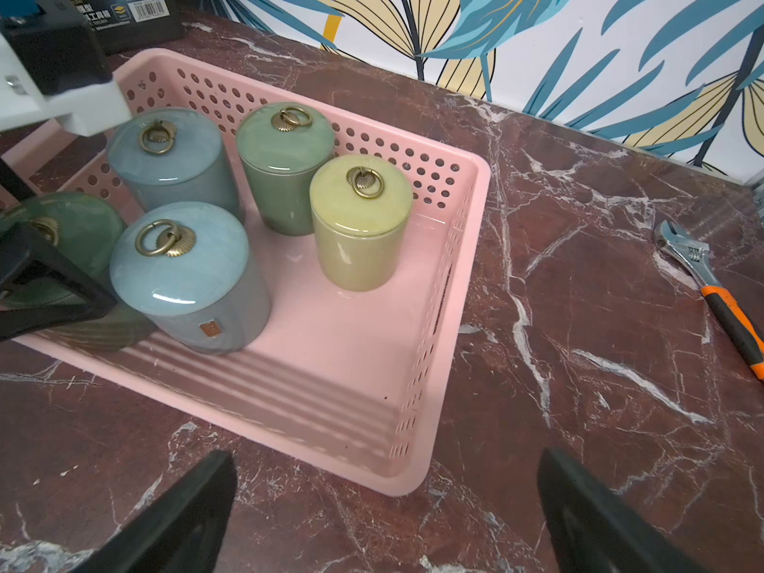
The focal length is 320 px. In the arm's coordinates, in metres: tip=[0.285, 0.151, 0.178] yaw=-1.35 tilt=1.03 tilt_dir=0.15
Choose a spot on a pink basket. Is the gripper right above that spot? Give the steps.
Pink basket: pixel (331, 390)
Going straight down, the gripper lands at: (366, 480)
Error right in the picture ≈ -0.024 m
Error up in the picture ≈ 0.062 m
Picture right, in the arm's axes = (cos(yaw), sin(yaw)) = (cos(-1.35), sin(-1.35)) = (0.219, -0.976)
Picture up, in the arm's axes = (-sin(yaw), cos(yaw)) = (0.976, 0.219)
Move = error right * picture right + error up * picture up = -0.024 * (0.219, -0.976) + 0.062 * (0.976, 0.219) = (0.055, 0.037) m
Target = tip + move = (0.285, 0.151) + (0.055, 0.037) = (0.340, 0.188) m
Distance to move = sqrt(0.055^2 + 0.037^2) = 0.066 m
Lined up (within 0.02 m)? 0.066 >= 0.02, so no
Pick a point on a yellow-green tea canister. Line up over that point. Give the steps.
Yellow-green tea canister: pixel (360, 189)
Going straight down, the gripper lands at: (366, 480)
Error right in the picture ≈ -0.014 m
Error up in the picture ≈ 0.168 m
Picture right, in the arm's axes = (cos(yaw), sin(yaw)) = (cos(-1.35), sin(-1.35)) = (0.219, -0.976)
Picture up, in the arm's axes = (-sin(yaw), cos(yaw)) = (0.976, 0.219)
Move = error right * picture right + error up * picture up = -0.014 * (0.219, -0.976) + 0.168 * (0.976, 0.219) = (0.161, 0.050) m
Target = tip + move = (0.285, 0.151) + (0.161, 0.050) = (0.446, 0.201) m
Distance to move = sqrt(0.161^2 + 0.050^2) = 0.169 m
Lined up to begin with (within 0.02 m)? 0.169 >= 0.02, so no
